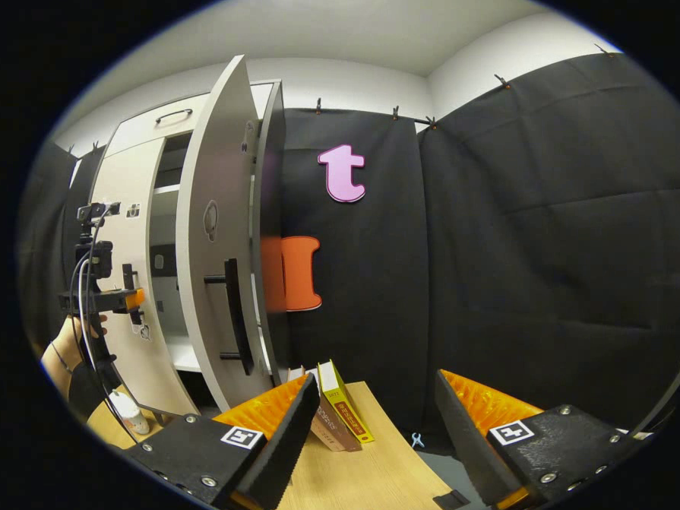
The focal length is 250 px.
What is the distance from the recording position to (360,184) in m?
1.015

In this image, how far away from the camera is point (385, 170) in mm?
1035

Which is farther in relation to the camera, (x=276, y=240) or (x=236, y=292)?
(x=276, y=240)

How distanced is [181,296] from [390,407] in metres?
1.224

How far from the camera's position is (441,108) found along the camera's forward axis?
1.617m

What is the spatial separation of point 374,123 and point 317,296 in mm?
972

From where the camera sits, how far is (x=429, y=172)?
1077mm

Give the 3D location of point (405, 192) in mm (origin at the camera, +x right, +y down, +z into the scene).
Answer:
(290, -325, 1040)

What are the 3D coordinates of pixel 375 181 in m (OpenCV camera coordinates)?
(0.151, -0.373, 1.025)

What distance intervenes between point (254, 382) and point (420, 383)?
3.287ft

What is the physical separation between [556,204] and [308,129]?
1034mm

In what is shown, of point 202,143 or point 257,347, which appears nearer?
point 202,143

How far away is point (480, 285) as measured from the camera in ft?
2.556

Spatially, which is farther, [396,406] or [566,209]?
[396,406]

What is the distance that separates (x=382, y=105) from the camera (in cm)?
165.0

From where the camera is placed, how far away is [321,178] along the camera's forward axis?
982 millimetres

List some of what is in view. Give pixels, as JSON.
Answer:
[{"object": "wooden table", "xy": [372, 479]}, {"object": "small white cup", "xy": [128, 417]}]

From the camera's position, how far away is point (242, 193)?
412 millimetres
